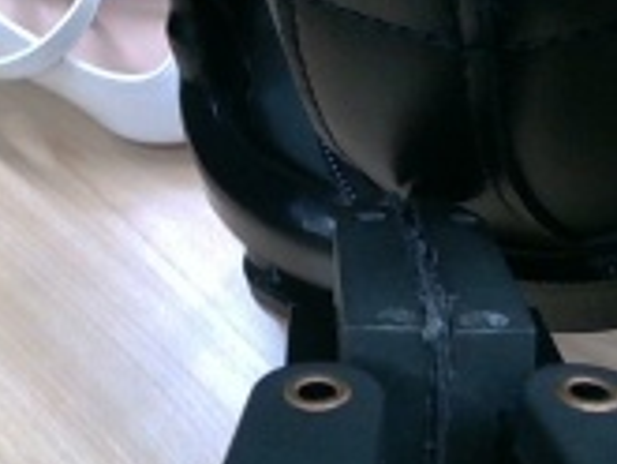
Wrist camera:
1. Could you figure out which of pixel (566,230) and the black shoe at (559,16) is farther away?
pixel (566,230)
